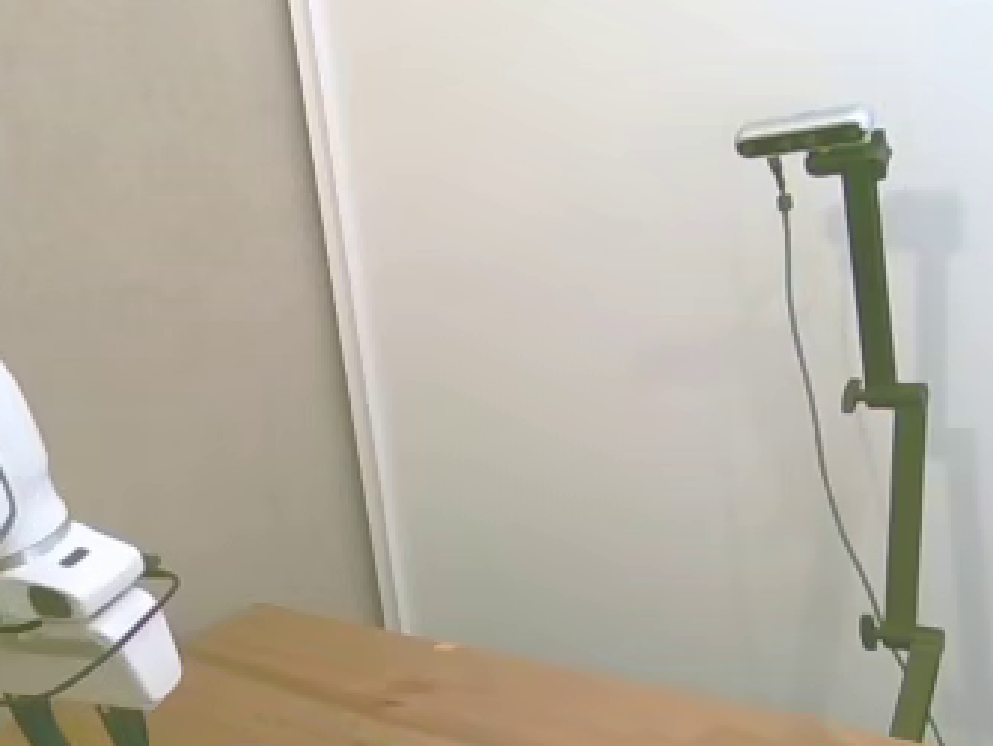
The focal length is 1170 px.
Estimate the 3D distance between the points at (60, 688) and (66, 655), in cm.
3.3
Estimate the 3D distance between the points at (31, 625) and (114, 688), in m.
0.069
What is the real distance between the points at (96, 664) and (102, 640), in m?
0.034
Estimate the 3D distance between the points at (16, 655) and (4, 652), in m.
0.011
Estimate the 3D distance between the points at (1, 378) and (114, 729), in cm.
25.1
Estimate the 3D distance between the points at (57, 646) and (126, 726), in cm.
7.5
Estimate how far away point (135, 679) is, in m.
0.750
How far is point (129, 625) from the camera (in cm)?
75.0
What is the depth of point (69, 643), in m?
0.774
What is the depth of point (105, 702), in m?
0.782
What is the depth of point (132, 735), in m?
0.815
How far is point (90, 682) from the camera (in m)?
0.778
